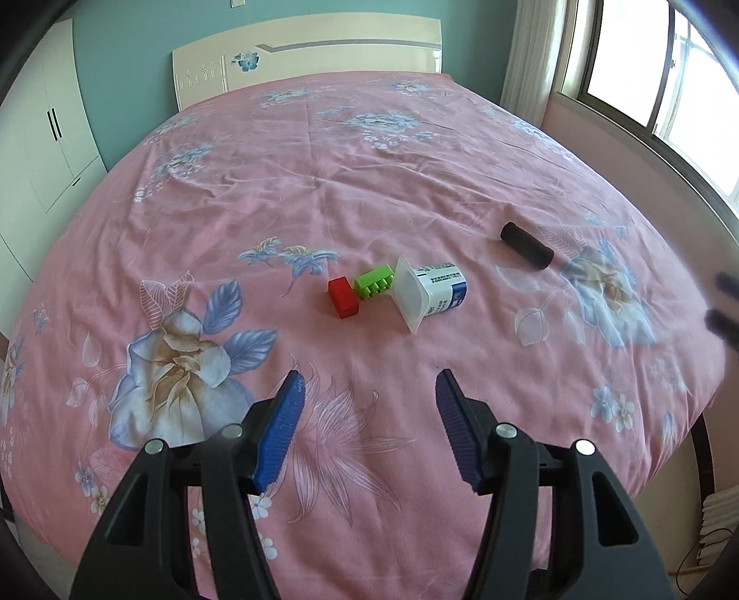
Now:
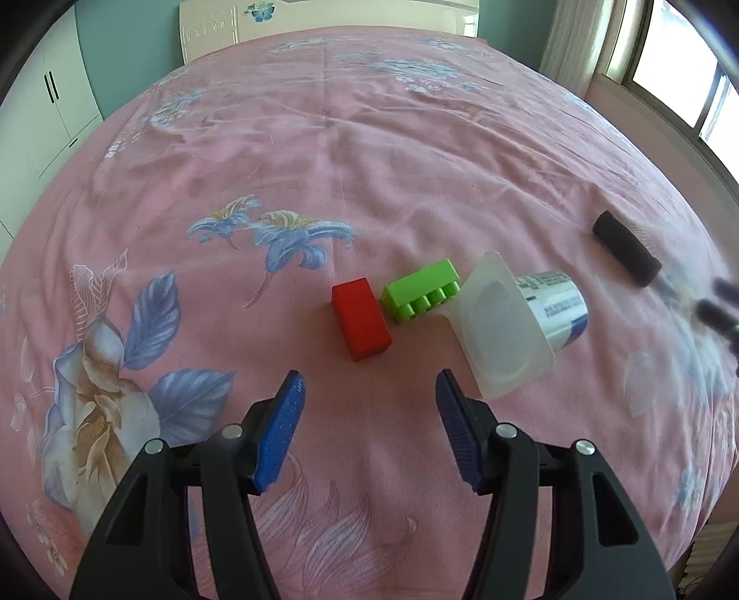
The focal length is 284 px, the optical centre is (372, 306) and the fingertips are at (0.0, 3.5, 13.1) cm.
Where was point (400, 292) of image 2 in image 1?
[362, 281]
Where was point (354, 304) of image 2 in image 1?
[339, 289]
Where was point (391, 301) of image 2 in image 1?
[358, 286]
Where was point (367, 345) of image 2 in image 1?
[347, 310]
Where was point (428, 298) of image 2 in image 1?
[377, 284]
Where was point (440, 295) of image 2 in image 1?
[384, 283]
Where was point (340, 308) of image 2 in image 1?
[332, 292]
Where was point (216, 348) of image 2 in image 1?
[266, 318]
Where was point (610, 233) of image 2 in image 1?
[512, 237]
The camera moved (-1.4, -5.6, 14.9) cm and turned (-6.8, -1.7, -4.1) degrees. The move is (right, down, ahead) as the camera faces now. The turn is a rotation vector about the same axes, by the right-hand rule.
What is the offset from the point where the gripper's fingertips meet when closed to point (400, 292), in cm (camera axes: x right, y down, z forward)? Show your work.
Same point in image 1: (362, 281)
Lens distortion: small
Without the rotation = (362, 281) rotated by (6.8, 1.7, 4.1) degrees = (373, 246)
Parallax in y = 246 - 292 = -46 px
Pixels from centre = 246 - 306 = -60 px
Depth = (focal length * move down - pixels from centre * move ahead) / parallax = (284 * (-5.6) - (-60) * 14.9) / (-46) = (-1590.4 - (-894)) / (-46) = -696.4 / (-46) = 15.1 cm
Right of the camera = (x - centre x) * depth / focal length = (400 - 372) * 15.1 / 284 = 1.5 cm
Down from the camera = (y - centre y) * depth / focal length = (292 - 306) * 15.1 / 284 = -0.7 cm
Offset = (right, down, depth) - fingertips = (1.5, -0.7, 15.1) - (0.0, 3.5, 13.1) = (1.5, -4.2, 2.0) cm
If I closed now, would that point be between the fingertips? no
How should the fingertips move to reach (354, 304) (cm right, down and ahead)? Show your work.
Same point in image 1: (339, 289)
Lens distortion: small
Without the rotation = (339, 289) rotated by (6.8, 1.7, 4.1) degrees = (350, 253)
Parallax in y = 253 - 304 = -51 px
Pixels from centre = 253 - 306 = -53 px
Depth = (focal length * move down - pixels from centre * move ahead) / parallax = (284 * (-5.6) - (-53) * 14.9) / (-51) = (-1590.4 - (-789.7)) / (-51) = -800.7 / (-51) = 15.7 cm
Right of the camera = (x - centre x) * depth / focal length = (354 - 372) * 15.7 / 284 = -1.0 cm
Down from the camera = (y - centre y) * depth / focal length = (304 - 306) * 15.7 / 284 = -0.1 cm
Offset = (right, down, depth) - fingertips = (-1.0, -0.1, 15.7) - (0.0, 3.5, 13.1) = (-1.0, -3.6, 2.6) cm
If I closed now, would that point be between the fingertips? no
